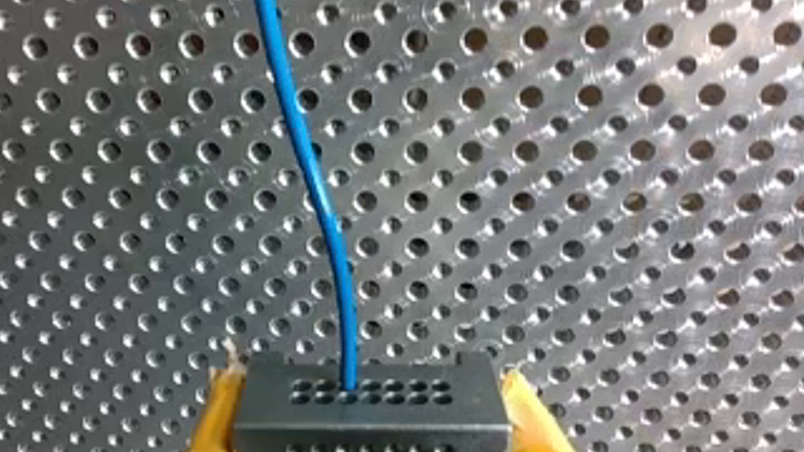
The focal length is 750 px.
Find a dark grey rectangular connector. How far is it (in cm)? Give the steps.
Position in the image: (420, 423)
Edge pixels: (237, 415), (506, 415)
Span in the image = 506 - 237 = 269 px
True span ≈ 4.3 cm
Depth = focal length × true span / span in the image = 750 × 4.3 / 269 = 12.0 cm
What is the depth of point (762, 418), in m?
0.322
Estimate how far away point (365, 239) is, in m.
0.308
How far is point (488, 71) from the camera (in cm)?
26.4
